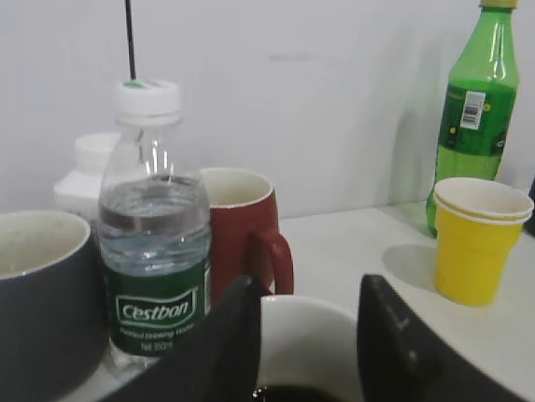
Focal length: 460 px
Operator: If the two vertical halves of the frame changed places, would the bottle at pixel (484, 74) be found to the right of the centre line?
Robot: no
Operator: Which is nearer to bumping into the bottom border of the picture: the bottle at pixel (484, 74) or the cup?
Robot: the cup
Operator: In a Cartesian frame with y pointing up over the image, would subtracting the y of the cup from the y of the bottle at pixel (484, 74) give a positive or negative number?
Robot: positive
